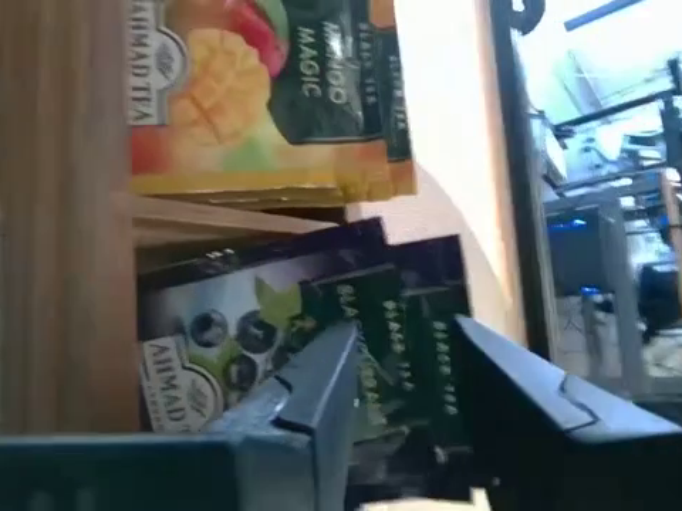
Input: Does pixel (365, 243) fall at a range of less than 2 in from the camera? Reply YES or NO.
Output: NO
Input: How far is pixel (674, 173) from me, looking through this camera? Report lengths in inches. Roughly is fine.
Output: 109 in
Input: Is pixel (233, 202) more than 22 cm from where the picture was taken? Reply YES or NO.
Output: NO
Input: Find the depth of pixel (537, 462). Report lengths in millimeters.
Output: 63 mm
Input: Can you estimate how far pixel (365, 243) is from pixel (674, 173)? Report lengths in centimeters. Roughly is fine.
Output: 341 cm
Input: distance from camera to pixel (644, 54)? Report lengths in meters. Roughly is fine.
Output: 3.12 m
